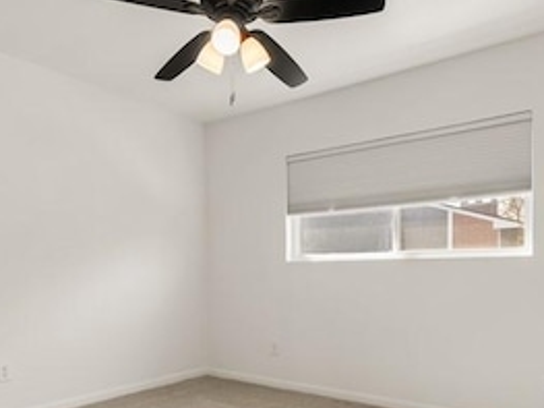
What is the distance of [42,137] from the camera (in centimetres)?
367

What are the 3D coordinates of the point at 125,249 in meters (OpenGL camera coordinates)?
(-1.20, -0.40, -4.12)

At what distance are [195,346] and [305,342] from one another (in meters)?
1.15

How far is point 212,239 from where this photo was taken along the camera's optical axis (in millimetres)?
4880

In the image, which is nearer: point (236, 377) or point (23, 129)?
point (23, 129)

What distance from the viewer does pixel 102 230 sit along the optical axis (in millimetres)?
3979

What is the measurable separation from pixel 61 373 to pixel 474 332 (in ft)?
9.45

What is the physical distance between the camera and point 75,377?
3.63m

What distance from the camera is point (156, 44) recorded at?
3343 millimetres

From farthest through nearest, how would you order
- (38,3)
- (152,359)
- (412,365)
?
(152,359) > (412,365) > (38,3)

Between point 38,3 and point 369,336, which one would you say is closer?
point 38,3

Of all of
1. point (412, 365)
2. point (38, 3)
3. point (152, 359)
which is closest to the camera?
point (38, 3)

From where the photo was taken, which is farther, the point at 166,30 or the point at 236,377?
the point at 236,377

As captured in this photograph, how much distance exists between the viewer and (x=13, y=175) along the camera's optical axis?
3.47 m

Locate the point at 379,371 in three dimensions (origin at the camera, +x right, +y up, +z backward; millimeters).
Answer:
(784, -1249, -3647)

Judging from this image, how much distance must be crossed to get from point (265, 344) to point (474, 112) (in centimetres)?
242

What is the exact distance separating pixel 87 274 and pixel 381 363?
7.54 ft

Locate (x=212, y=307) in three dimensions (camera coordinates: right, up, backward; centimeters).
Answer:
(-58, -102, -479)

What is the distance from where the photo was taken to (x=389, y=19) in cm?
305

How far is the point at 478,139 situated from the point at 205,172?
2477 millimetres

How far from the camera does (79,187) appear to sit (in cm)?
386

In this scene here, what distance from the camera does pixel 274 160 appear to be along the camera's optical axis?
14.7 feet

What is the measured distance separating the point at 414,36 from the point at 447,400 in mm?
2313
